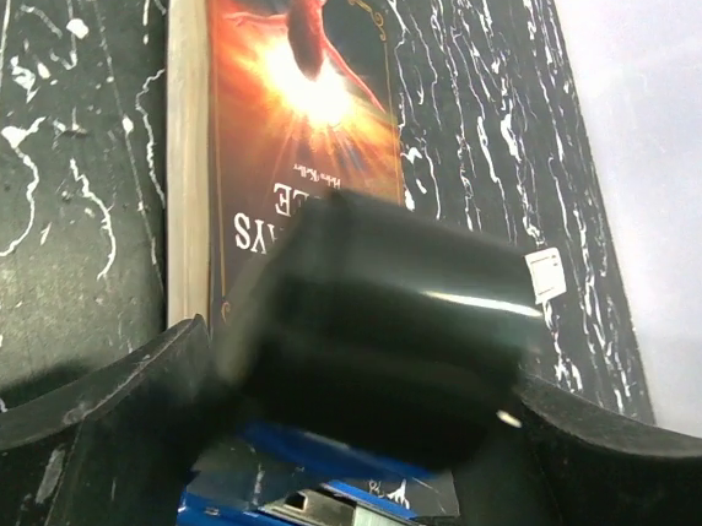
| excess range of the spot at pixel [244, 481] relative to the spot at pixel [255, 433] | 35mm |
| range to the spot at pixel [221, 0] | 212mm |
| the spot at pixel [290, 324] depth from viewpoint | 90mm |
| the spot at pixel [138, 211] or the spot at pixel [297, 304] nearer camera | the spot at pixel [297, 304] |
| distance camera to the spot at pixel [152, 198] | 191mm |
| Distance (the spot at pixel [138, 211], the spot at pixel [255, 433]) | 113mm |
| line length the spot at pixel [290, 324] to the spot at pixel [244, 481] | 70mm |
